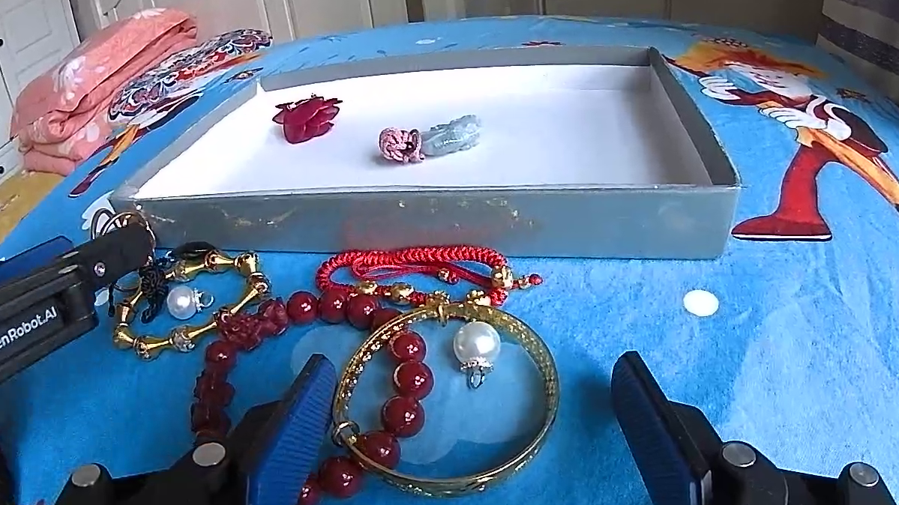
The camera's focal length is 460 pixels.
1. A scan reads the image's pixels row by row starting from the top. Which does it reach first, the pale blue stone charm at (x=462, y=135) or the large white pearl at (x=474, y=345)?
The pale blue stone charm
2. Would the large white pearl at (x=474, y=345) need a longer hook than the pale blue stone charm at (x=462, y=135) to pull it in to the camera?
No
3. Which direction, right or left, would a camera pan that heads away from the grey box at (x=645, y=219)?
Left
